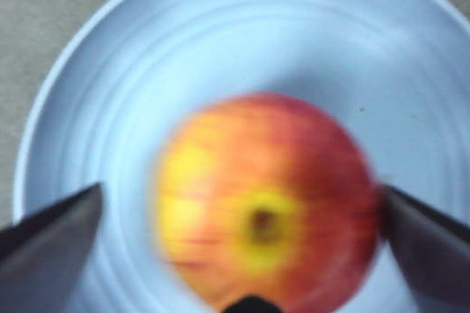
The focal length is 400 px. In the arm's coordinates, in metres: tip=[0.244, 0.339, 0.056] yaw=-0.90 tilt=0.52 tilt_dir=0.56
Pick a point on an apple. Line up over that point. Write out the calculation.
Apple: pixel (270, 196)
Spot straight below the gripper: (245, 193)
Error right in the image ≈ 0.004 m
Error up in the image ≈ 0.000 m
Image right, in the arm's axes = (cos(yaw), sin(yaw)) = (cos(-0.90), sin(-0.90)) = (0.622, -0.783)
Image up, in the arm's axes = (-sin(yaw), cos(yaw)) = (0.783, 0.622)
Move = error right · image right + error up · image up = 0.004 · (0.622, -0.783) + 0.000 · (0.783, 0.622) = (0.002, -0.003) m
Target = tip + move = (0.244, 0.339) + (0.002, -0.003) = (0.246, 0.336) m
Distance to move = √(0.002² + (-0.003)²) = 0.004 m
Lined up already (within 0.02 m)? 0.004 < 0.02, so yes
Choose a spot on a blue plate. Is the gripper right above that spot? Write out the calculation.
Blue plate: pixel (322, 23)
Spot straight below the gripper: (245, 193)
Error right in the image ≈ 0.035 m
Error up in the image ≈ 0.073 m
Image right, in the arm's axes = (cos(yaw), sin(yaw)) = (cos(-0.90), sin(-0.90)) = (0.622, -0.783)
Image up, in the arm's axes = (-sin(yaw), cos(yaw)) = (0.783, 0.622)
Move = error right · image right + error up · image up = 0.035 · (0.622, -0.783) + 0.073 · (0.783, 0.622) = (0.079, 0.018) m
Target = tip + move = (0.244, 0.339) + (0.079, 0.018) = (0.323, 0.357) m
Distance to move = √(0.079² + 0.018²) = 0.081 m
Lined up (within 0.02 m)? 0.081 ≥ 0.02, so no
